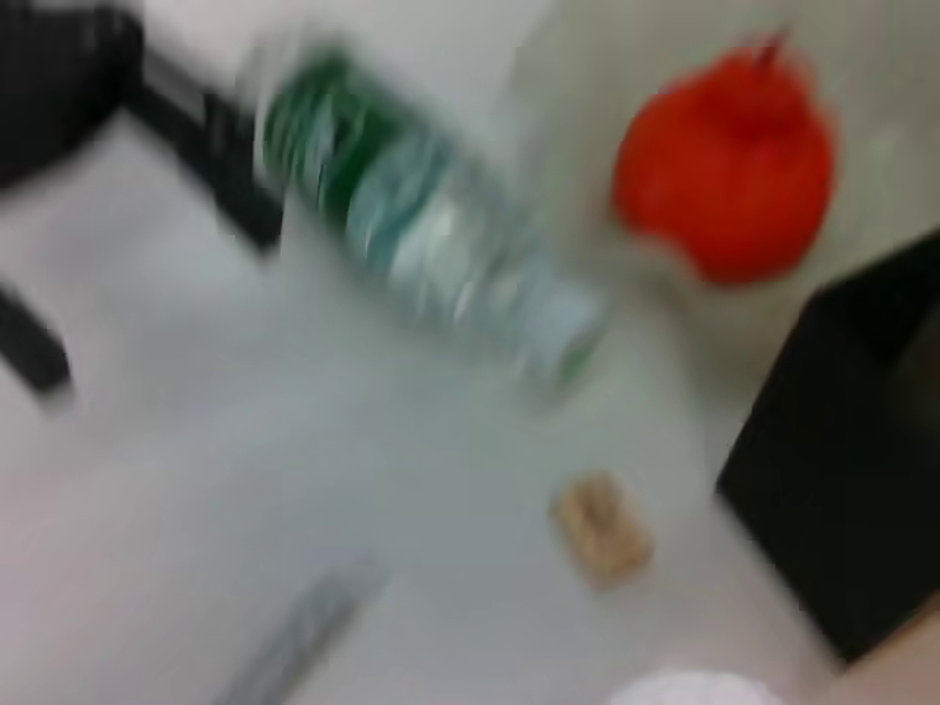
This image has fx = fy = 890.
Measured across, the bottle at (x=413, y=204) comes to 6 cm.
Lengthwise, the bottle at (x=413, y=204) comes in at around 16 cm.
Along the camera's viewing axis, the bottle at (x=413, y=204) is 32 cm out.
